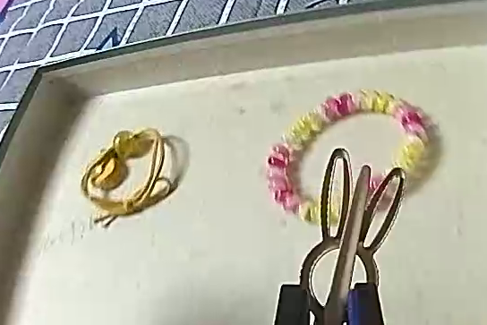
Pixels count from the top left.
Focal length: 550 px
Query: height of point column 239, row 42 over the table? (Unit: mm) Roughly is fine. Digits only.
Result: 22
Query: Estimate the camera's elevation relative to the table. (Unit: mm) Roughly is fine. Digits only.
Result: 201
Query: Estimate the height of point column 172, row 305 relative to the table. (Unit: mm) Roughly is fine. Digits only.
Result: 0
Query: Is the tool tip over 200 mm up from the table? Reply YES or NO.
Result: NO
